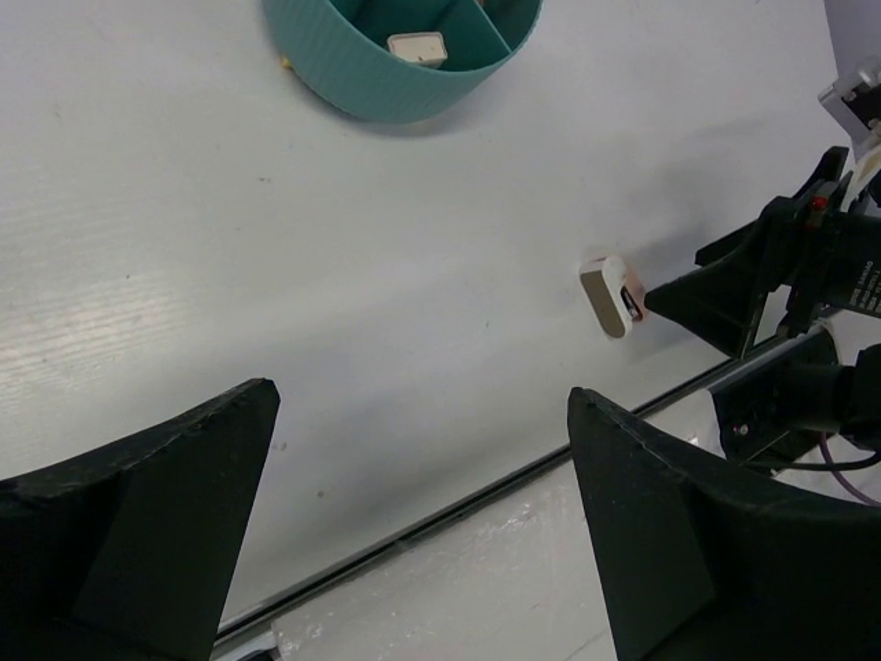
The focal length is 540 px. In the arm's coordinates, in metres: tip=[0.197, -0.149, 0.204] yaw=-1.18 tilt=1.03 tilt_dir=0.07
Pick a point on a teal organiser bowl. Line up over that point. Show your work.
Teal organiser bowl: at (332, 40)
Spot straight below the gripper: (278, 382)
Offset right in the image ≈ 0.003 m
Offset up in the image ≈ 0.167 m
Image right, in the arm's axes = (cos(yaw), sin(yaw)) = (cos(-1.18), sin(-1.18)) = (0.381, -0.925)
Image up, in the arm's axes = (-sin(yaw), cos(yaw)) = (0.925, 0.381)
Move = offset right × image right + offset up × image up = 0.003 × (0.381, -0.925) + 0.167 × (0.925, 0.381) = (0.156, 0.061) m
Goal = tip + move = (0.197, -0.149) + (0.156, 0.061) = (0.353, -0.088) m
Length of the move = √(0.156² + 0.061²) = 0.168 m
Lined up before the move (within 0.02 m)? 0.168 ≥ 0.02, so no
